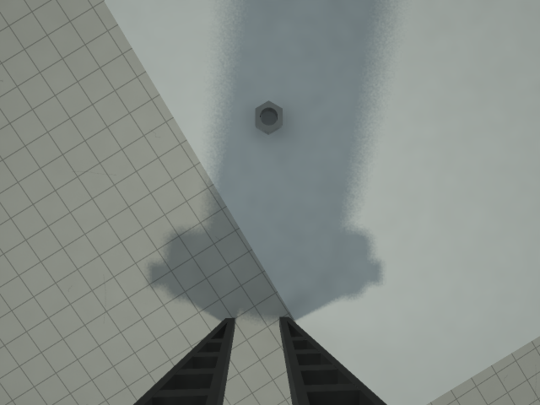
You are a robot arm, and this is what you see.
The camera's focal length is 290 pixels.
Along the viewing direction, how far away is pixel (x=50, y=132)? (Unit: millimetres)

About 138 mm

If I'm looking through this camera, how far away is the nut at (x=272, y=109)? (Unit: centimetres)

About 13.6 cm

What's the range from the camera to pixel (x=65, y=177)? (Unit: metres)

About 0.139 m

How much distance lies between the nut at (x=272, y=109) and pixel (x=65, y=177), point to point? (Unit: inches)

About 4.1 in

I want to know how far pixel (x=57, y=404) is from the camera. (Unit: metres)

About 0.144 m

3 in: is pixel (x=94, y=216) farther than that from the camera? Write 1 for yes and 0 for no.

1

